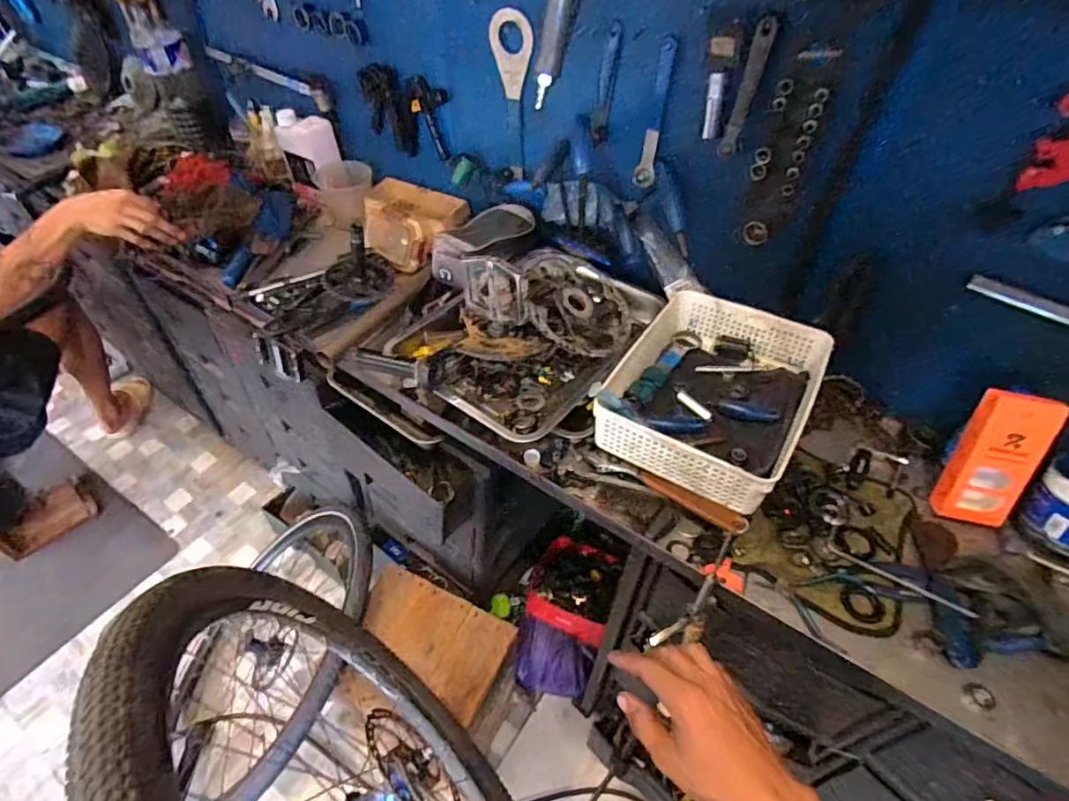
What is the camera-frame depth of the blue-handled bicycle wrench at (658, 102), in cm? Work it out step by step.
Opposite edges: (668, 36), (642, 189)
Actual size parallel to the image plane ≈ 22.2 cm
Apparent size = √((668 - 642)² + (189 - 36)²) = 155 px
Focal length ≈ 560 px
Distance from the camera = focal length · actual size / apparent size = 560 · 22.2 / 155 = 80.2 cm
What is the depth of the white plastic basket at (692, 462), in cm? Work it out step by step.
Opposite edges: (623, 355), (801, 436)
Actual size parallel to the image plane ≈ 28.8 cm
Apparent size = √((801 - 623)² + (436 - 355)²) = 196 px
Distance from the camera = focal length · actual size / apparent size = 560 · 28.8 / 196 = 82.3 cm
